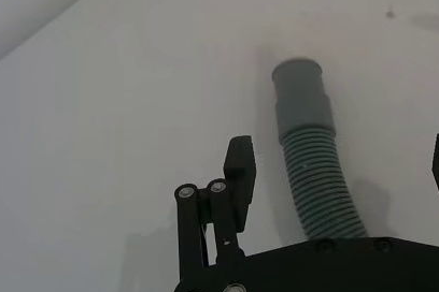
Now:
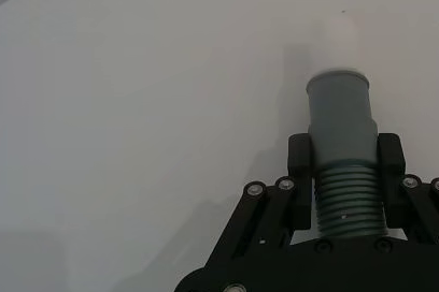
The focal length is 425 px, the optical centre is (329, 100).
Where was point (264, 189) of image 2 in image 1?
moved
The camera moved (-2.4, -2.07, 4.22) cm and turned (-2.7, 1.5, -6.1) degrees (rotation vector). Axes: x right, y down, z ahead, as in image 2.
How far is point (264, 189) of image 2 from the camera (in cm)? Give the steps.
In image 1: it moved, so can't triangulate
Depth ≈ 14.8 cm
